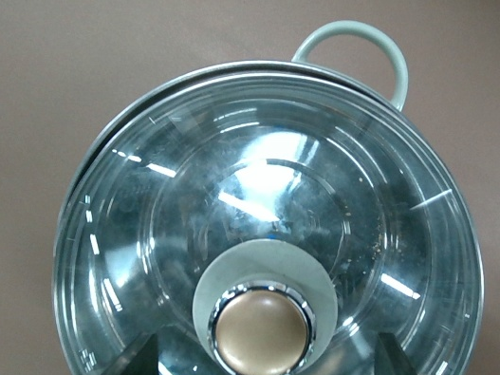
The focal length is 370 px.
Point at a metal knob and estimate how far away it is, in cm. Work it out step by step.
Position in the image: (260, 334)
Opposite edges: (228, 300), (294, 366)
Size in the image = √((294 − 228)² + (366 − 300)²) = 93 px
Actual size ≈ 3.9 cm
Distance = focal length × actual size / size in the image = 370 × 3.9 / 93 = 15.5 cm
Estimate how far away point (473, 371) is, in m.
0.37
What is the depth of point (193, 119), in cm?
19.4
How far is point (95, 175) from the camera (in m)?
0.19
